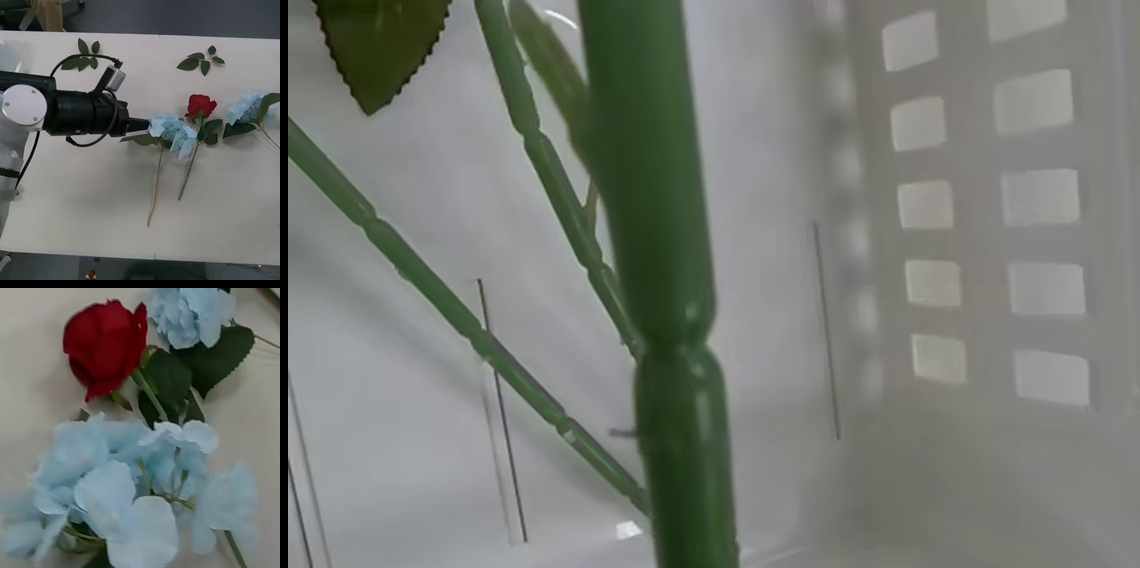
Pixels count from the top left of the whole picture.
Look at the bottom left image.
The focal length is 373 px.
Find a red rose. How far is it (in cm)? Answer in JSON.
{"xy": [106, 346], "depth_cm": 28.6}
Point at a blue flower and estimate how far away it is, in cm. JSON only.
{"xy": [129, 495], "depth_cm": 20.1}
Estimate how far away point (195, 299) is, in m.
0.352
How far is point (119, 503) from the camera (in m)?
0.197
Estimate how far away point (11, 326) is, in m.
0.323
